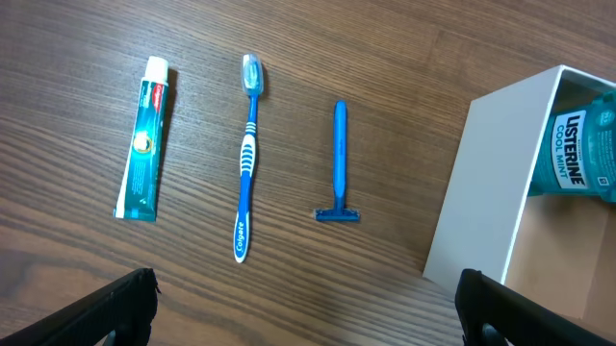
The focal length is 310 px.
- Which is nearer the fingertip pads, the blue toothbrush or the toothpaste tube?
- the blue toothbrush
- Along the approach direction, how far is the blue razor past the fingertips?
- 7.6 inches
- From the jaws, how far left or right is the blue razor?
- right 1.1 inches
